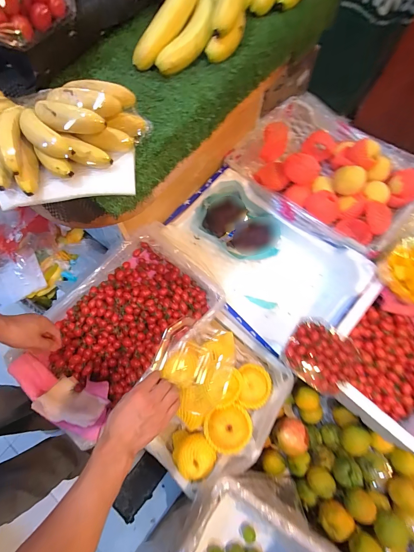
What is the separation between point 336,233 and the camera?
0.786m

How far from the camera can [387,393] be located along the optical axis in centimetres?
71.1

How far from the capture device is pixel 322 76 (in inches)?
63.93

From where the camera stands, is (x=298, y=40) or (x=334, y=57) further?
(x=334, y=57)

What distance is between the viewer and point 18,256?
0.999 meters

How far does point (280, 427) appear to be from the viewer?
78.6 centimetres

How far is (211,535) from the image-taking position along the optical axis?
0.657 m

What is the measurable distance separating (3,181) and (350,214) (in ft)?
2.791

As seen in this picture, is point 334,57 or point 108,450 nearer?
point 108,450

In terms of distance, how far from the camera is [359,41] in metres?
1.417

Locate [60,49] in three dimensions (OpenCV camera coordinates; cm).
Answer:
(-21.8, -33.4, 41.1)

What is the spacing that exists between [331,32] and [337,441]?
180.0 cm

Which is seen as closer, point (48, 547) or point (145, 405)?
point (48, 547)

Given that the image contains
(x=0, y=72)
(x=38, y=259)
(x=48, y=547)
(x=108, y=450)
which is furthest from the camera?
(x=38, y=259)

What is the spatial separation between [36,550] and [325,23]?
945 mm

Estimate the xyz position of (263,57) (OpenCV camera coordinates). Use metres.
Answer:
(0.090, -0.358, 0.467)

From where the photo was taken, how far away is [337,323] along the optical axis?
0.720 metres

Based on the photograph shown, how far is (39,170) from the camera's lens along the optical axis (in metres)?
0.364

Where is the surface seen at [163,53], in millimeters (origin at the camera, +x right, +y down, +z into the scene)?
(-67, -333, 424)

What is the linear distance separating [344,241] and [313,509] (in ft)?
2.418

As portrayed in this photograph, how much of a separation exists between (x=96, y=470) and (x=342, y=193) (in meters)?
0.867

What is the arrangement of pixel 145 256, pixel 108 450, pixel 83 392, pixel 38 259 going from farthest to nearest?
pixel 38 259 > pixel 145 256 > pixel 83 392 > pixel 108 450

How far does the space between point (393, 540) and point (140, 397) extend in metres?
0.783
